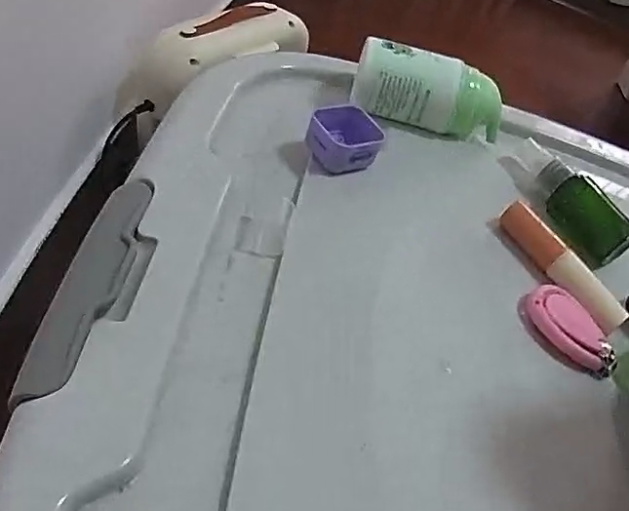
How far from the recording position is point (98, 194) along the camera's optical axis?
2.217ft

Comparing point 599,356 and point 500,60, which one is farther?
point 500,60

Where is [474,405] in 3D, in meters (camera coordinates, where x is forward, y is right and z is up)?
(0.228, 0.064, -0.058)

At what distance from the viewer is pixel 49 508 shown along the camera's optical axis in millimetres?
162

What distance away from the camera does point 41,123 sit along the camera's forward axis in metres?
0.546

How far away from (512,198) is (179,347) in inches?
8.12

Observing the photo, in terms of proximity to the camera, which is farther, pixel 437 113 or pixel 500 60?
pixel 500 60

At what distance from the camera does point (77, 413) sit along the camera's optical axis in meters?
0.186

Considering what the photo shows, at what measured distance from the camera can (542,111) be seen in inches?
50.15

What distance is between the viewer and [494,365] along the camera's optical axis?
24.4 cm

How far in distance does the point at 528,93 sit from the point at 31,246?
1144 mm

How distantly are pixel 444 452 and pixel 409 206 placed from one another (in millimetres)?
135

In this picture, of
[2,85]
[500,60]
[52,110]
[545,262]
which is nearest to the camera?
[545,262]

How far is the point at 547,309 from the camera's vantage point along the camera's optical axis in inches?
10.40

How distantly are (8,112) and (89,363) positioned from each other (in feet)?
1.250

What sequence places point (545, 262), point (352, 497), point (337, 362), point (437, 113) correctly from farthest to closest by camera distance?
point (437, 113) > point (545, 262) > point (337, 362) > point (352, 497)

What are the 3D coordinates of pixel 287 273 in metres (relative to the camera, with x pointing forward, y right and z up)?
(0.256, -0.012, -0.008)

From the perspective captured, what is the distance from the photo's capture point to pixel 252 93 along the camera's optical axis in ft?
1.146

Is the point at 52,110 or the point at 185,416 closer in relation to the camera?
the point at 185,416

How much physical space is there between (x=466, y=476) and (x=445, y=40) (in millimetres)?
1401

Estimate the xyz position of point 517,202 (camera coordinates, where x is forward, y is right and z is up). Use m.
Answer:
(0.300, 0.104, 0.031)

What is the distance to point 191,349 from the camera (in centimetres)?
22.1

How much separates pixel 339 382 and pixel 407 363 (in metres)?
0.031
